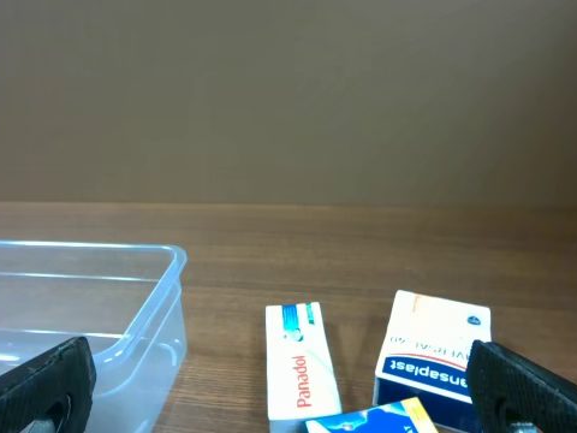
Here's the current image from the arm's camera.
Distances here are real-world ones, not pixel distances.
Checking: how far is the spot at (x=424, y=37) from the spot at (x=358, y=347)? ~407 mm
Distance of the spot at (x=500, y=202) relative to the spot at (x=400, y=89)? ~243 mm
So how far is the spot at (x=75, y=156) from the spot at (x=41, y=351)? ~380 mm
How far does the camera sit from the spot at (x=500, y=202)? ~607 mm
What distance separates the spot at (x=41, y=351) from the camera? ~361 mm
